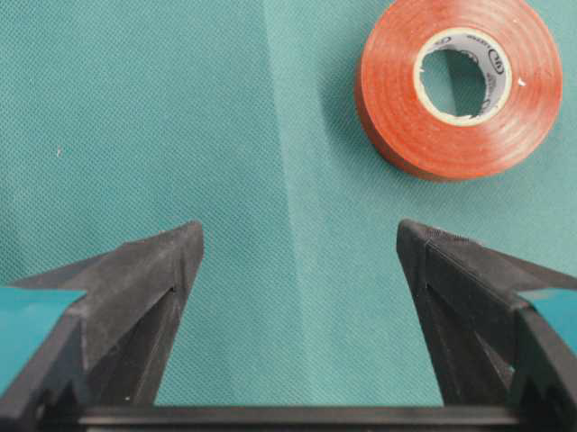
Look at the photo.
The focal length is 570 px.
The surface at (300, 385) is 0 in above the work surface.
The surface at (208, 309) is 0 in above the work surface.
